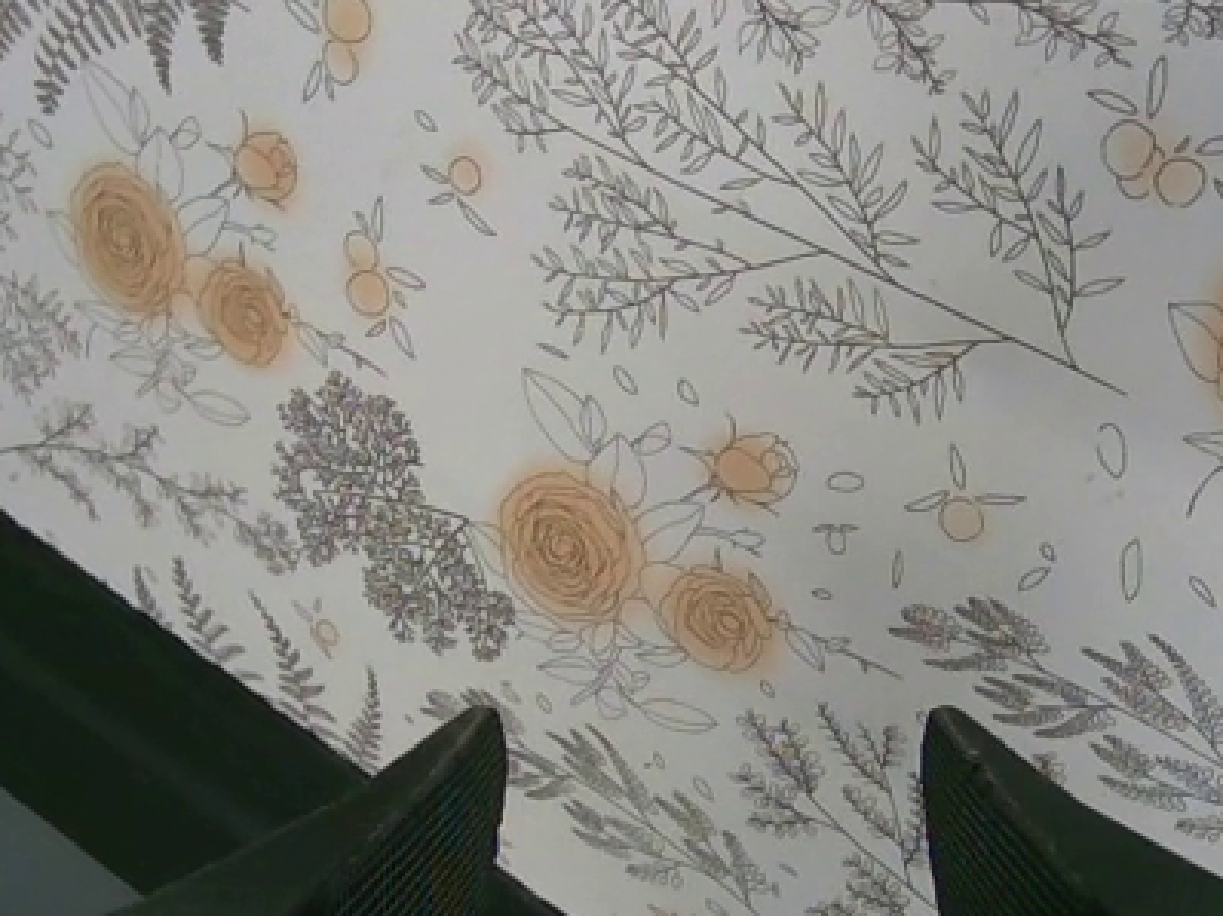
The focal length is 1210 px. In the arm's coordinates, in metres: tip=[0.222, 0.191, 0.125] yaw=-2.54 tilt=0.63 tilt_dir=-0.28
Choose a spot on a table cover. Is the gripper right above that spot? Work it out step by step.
Table cover: at (709, 301)
Going straight down, the gripper lands at: (954, 477)
Gap right in the image ≈ -0.055 m
Gap up in the image ≈ 0.030 m
Image right, in the arm's axes = (cos(yaw), sin(yaw)) = (cos(-2.54), sin(-2.54)) = (-0.824, -0.566)
Image up, in the arm's axes = (-sin(yaw), cos(yaw)) = (0.566, -0.824)
Move = gap right × image right + gap up × image up = -0.055 × (-0.824, -0.566) + 0.030 × (0.566, -0.824) = (0.062, 0.006) m
New position = tip + move = (0.222, 0.191) + (0.062, 0.006) = (0.284, 0.197) m
Length of the move = √(0.062² + 0.006²) = 0.062 m
Lined up (within 0.02 m)? 0.062 ≥ 0.02, so no
